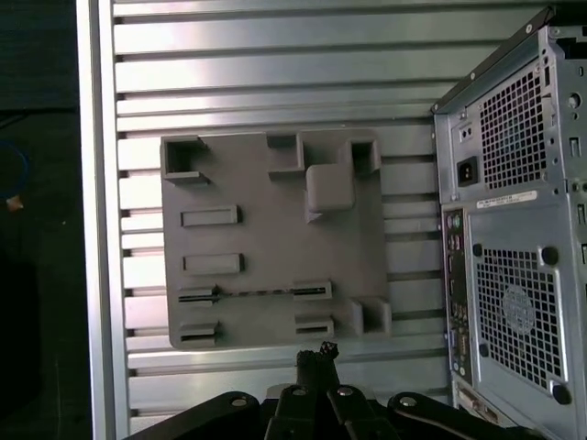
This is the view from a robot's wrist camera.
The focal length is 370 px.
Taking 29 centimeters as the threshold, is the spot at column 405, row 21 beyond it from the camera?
Yes
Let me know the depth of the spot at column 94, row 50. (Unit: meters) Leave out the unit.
0.368
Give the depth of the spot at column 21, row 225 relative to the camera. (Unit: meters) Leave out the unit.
1.153
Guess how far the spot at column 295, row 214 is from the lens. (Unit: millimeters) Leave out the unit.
359
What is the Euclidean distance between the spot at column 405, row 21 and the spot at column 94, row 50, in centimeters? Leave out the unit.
32.4
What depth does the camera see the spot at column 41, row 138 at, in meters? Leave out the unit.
1.164
